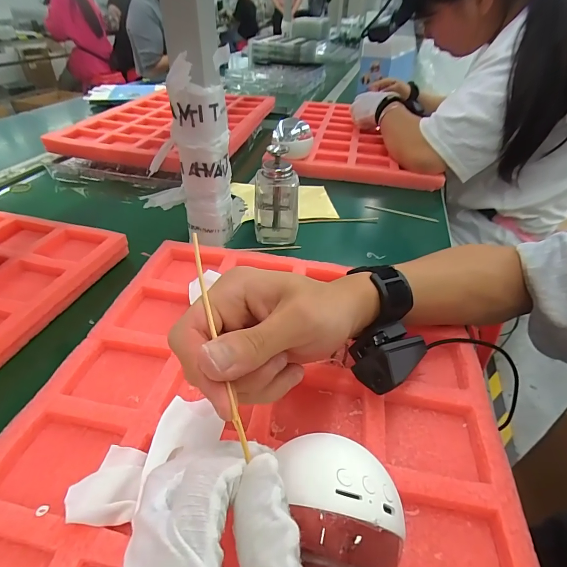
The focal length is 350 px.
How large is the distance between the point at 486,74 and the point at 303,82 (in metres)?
0.904

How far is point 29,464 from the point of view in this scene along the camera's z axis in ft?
0.756

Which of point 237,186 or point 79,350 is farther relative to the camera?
point 237,186

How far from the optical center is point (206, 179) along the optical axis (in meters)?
0.398

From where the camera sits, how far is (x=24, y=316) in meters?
0.328

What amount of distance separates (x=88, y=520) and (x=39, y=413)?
93 mm

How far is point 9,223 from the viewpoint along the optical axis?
1.508 feet

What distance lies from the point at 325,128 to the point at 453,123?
0.320 metres

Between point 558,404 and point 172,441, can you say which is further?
point 558,404

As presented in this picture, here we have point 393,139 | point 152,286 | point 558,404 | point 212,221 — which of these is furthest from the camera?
point 558,404

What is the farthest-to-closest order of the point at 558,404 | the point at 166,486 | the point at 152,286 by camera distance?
the point at 558,404, the point at 152,286, the point at 166,486

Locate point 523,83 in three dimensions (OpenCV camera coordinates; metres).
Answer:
(0.377, -0.313, 0.547)

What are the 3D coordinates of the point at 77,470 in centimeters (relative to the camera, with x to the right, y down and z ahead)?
(-13.4, 12.2, 22.8)

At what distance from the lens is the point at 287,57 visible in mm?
1559

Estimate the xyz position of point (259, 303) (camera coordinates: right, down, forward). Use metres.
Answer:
(-0.013, 0.011, 0.191)

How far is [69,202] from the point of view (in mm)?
628

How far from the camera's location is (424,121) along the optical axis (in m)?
0.614

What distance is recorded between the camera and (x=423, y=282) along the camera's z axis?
28.2cm

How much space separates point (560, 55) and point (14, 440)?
817 millimetres

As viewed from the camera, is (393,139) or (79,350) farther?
(393,139)

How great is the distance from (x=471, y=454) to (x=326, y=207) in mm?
405

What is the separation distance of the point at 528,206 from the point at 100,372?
78.8cm

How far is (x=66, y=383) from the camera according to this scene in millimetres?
268
